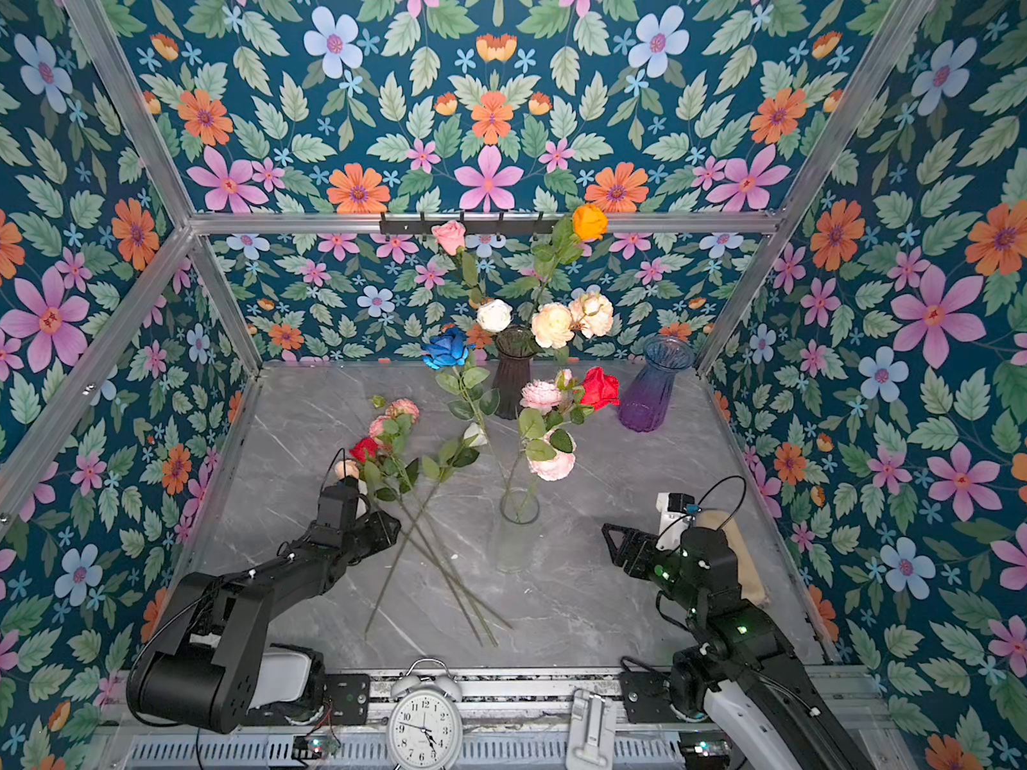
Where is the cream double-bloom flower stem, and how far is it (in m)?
(554, 324), 0.776 m
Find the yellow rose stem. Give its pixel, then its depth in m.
(589, 221), 0.861 m
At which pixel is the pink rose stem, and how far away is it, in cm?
(450, 235), 84.5 cm
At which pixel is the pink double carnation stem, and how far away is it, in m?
(549, 450), 0.640 m
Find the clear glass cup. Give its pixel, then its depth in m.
(519, 511), 0.789 m
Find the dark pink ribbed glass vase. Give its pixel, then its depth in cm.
(513, 346), 93.0 cm
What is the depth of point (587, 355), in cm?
124.4
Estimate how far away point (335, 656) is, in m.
0.80
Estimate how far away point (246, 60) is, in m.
0.74
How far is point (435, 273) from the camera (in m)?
1.05
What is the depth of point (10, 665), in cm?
59.8
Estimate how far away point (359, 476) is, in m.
0.98
